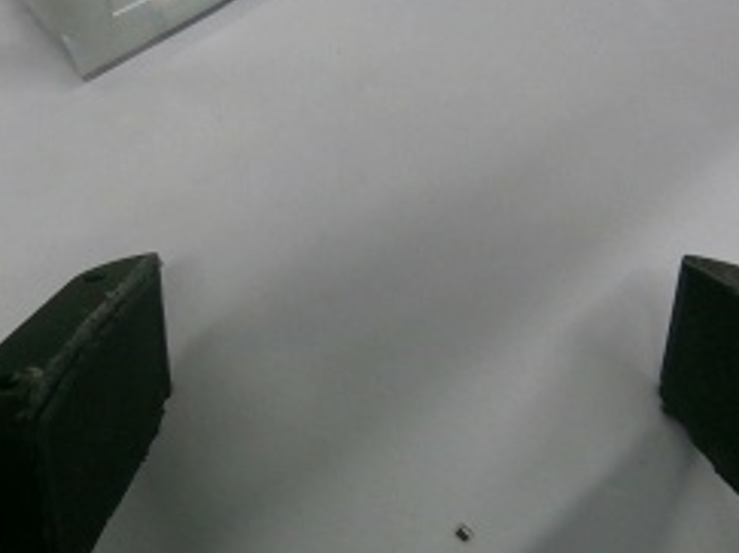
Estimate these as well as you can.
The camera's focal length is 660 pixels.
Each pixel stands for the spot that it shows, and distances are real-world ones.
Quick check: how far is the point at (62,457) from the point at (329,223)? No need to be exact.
Best guess: 7 cm.
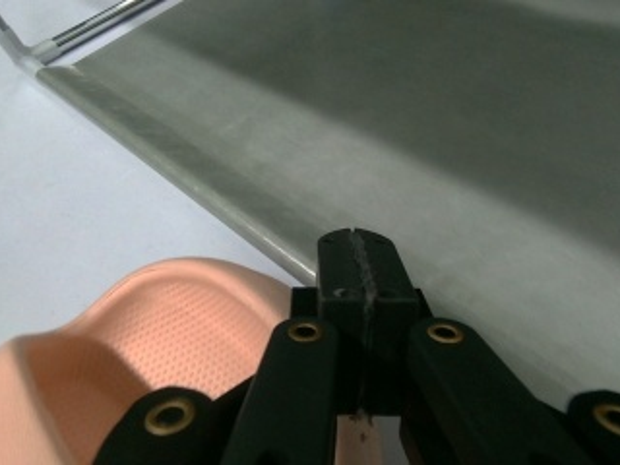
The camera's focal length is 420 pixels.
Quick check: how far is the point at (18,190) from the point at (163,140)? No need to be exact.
Best guess: 8 cm.
